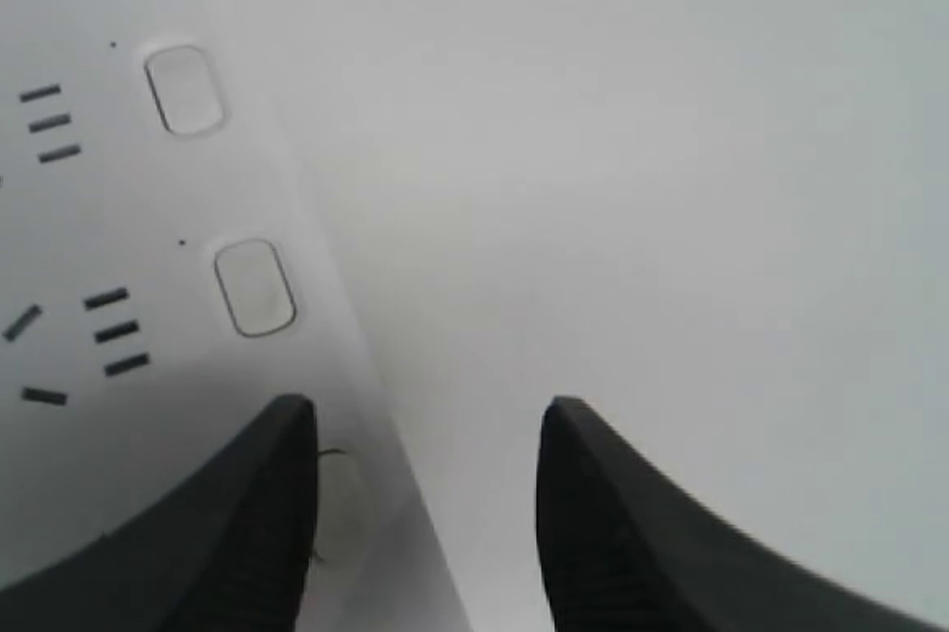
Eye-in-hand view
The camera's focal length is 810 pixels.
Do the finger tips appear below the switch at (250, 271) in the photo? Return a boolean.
true
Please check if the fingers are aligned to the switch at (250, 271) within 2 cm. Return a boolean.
false
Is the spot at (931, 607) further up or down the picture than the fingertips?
down
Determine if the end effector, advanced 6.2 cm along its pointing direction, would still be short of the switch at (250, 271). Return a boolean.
false
